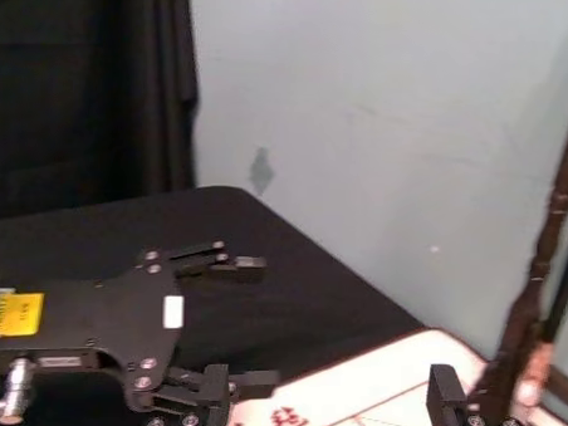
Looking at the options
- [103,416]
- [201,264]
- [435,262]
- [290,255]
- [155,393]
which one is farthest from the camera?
[290,255]

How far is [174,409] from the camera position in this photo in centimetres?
24.8

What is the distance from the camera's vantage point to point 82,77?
32.02 inches

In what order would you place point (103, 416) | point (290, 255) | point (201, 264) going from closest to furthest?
point (201, 264)
point (103, 416)
point (290, 255)

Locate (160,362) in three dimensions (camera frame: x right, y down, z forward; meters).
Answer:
(-0.061, 0.075, 0.248)

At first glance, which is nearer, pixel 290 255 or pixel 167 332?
pixel 167 332

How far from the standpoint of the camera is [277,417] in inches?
14.45

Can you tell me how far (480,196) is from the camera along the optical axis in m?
0.410

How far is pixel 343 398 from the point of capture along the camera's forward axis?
1.262 feet

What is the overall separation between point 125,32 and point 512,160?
67.3 centimetres

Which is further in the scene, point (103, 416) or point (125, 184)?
point (125, 184)

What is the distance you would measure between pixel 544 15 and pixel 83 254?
52.2cm

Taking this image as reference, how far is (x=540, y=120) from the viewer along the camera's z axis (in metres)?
0.355

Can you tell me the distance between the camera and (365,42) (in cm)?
49.9

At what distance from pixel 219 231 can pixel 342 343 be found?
262mm

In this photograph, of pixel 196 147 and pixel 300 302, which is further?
pixel 196 147

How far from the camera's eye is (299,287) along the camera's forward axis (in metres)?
0.528

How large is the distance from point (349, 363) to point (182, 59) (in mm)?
620

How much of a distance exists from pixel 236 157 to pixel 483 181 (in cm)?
45.6

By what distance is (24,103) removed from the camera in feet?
2.531

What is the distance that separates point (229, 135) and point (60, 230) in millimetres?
292

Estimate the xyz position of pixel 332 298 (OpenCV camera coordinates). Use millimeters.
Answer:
(51, 89, 512)

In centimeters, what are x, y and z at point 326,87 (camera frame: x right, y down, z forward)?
(4.8, -14.3, 56.4)
